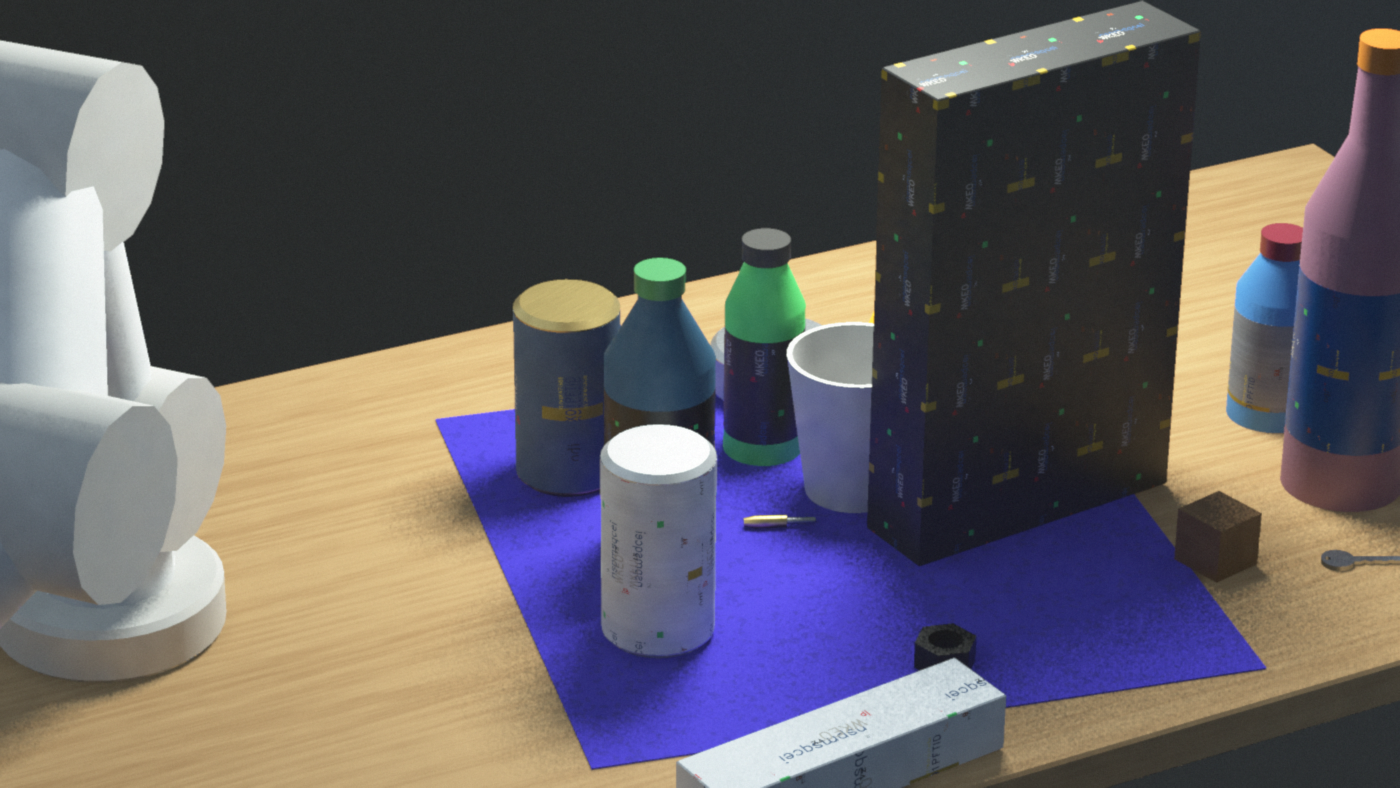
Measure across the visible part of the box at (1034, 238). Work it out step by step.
True span ≈ 31.4 cm
Edge pixels: (1025, 530), (1042, 27)
Span in pixels = √((1042 - 1025)² + (530 - 27)²) = 503 px
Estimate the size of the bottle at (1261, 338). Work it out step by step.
True span ≈ 13.6 cm
Edge pixels: (1253, 430), (1272, 224)
Span in pixels = √((1272 - 1253)² + (430 - 224)²) = 207 px
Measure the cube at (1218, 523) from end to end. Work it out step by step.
True span ≈ 5.5 cm
Edge pixels: (1213, 580), (1221, 492)
Span in pixels = √((1221 - 1213)² + (580 - 492)²) = 88 px
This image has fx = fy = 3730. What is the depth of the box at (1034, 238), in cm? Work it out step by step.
Distance = focal length · true span / span in pixels = 3730 · 31.4 / 503 = 232.8 cm
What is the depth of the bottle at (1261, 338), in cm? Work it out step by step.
Distance = focal length · true span / span in pixels = 3730 · 13.6 / 207 = 245.1 cm
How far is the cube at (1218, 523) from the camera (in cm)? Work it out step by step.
Distance = focal length · true span / span in pixels = 3730 · 5.5 / 88 = 233.1 cm
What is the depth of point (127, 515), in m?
1.855
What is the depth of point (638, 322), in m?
2.179
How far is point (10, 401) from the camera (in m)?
1.841
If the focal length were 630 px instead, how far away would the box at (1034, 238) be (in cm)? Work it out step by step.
Distance = focal length · true span / span in pixels = 630 · 31.4 / 503 = 39.3 cm
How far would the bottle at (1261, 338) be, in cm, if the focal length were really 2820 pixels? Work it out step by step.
Distance = focal length · true span / span in pixels = 2820 · 13.6 / 207 = 185.3 cm
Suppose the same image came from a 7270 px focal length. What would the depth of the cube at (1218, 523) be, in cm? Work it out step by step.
Distance = focal length · true span / span in pixels = 7270 · 5.5 / 88 = 454.4 cm
